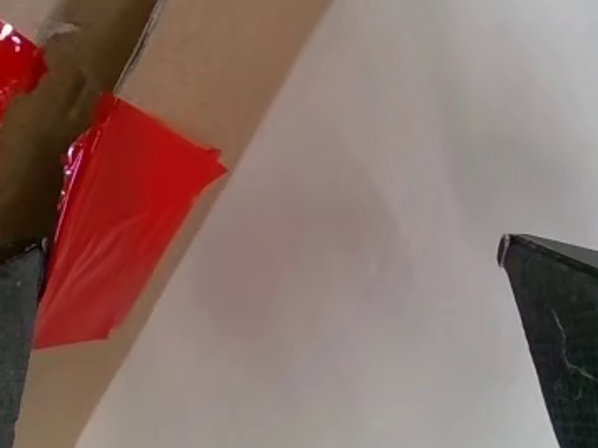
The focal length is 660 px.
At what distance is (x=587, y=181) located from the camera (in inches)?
4.92

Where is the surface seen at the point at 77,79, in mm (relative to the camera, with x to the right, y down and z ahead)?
(-35, -23, 99)

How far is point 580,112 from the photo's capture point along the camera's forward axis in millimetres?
127

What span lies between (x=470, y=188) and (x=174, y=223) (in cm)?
5.8

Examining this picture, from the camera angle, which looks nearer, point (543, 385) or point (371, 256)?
point (543, 385)

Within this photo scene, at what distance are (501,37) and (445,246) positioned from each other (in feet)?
0.143

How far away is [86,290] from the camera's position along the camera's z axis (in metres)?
0.116

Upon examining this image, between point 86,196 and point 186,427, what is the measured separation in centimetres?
7.3

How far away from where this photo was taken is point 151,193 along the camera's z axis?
0.374 feet

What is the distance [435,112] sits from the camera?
13.6 centimetres

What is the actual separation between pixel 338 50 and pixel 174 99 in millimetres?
48

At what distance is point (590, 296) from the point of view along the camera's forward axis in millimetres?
82

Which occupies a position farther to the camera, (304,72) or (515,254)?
(304,72)

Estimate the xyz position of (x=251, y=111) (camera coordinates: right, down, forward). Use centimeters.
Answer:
(-1.1, -2.4, 14.0)

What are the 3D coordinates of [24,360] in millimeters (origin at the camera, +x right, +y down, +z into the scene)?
(-37, 18, 86)

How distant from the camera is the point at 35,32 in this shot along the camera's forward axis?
0.093 m

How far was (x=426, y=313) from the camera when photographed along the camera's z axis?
0.130 meters

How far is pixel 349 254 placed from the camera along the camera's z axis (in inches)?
5.45

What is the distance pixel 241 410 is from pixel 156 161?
0.206 feet

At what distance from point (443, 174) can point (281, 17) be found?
0.147 feet

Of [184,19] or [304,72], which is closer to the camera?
[184,19]
